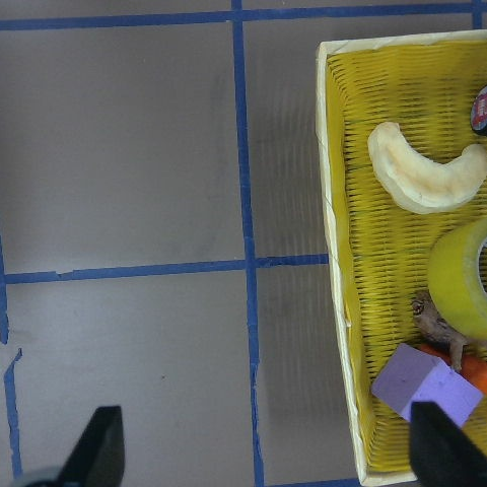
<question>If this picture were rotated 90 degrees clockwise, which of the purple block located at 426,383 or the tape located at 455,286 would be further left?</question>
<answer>The purple block.</answer>
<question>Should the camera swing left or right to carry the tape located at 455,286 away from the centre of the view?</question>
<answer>Left.</answer>
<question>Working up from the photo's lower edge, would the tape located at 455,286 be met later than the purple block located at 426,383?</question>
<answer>Yes.</answer>
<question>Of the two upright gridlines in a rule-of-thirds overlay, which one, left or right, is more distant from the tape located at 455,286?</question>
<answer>Left.</answer>
